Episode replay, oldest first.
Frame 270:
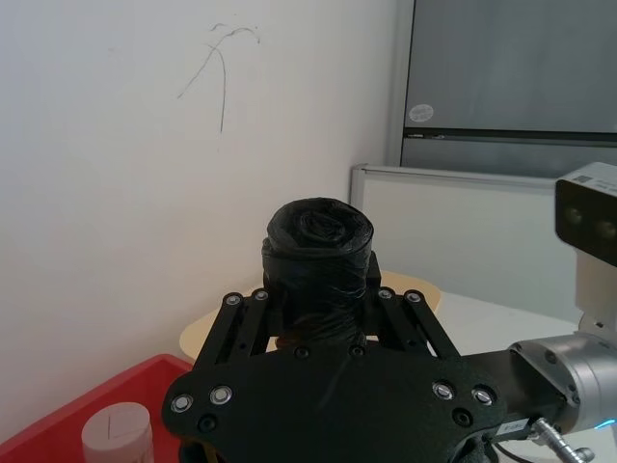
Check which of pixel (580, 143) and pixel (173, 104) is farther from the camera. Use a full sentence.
Of pixel (580, 143) and pixel (173, 104), the camera is farther from pixel (580, 143).
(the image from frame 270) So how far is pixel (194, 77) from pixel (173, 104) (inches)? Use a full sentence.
In the real scene, pixel (194, 77) and pixel (173, 104) are separated by 1.7 inches, point to point.
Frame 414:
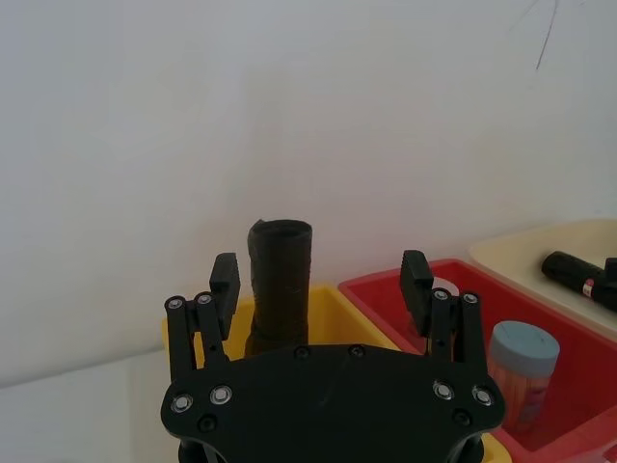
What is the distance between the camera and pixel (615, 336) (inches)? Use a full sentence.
Pixel (615, 336) appears at a camera distance of 13.9 inches.
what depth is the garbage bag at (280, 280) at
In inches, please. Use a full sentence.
From where the picture was taken, the garbage bag at (280, 280) is about 11.7 inches away.
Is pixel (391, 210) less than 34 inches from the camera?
yes
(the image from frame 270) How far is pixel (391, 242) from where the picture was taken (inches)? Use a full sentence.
The distance between the lens and pixel (391, 242) is 36.6 inches.
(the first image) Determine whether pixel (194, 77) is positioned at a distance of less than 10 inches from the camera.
no
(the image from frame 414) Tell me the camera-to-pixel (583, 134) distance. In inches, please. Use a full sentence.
Seen from the camera, pixel (583, 134) lies at a depth of 23.6 inches.
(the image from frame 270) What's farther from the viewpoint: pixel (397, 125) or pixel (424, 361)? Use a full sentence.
Comparing pixel (424, 361) and pixel (397, 125), the more distant object is pixel (397, 125).
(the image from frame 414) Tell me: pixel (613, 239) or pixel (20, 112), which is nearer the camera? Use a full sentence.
The nearer to the camera, of pixel (613, 239) and pixel (20, 112), is pixel (20, 112).
